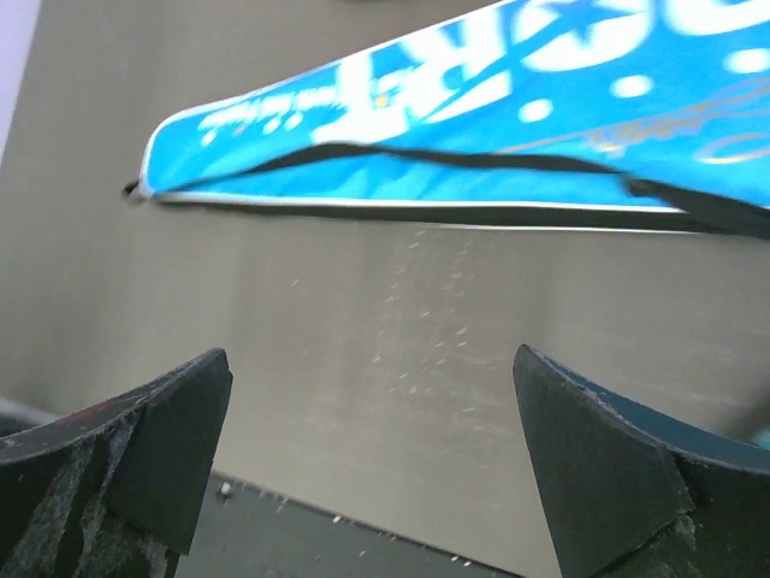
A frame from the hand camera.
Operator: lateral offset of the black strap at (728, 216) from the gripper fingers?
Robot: 20.9 centimetres to the right
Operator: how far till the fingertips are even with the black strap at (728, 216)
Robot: 13.3 centimetres
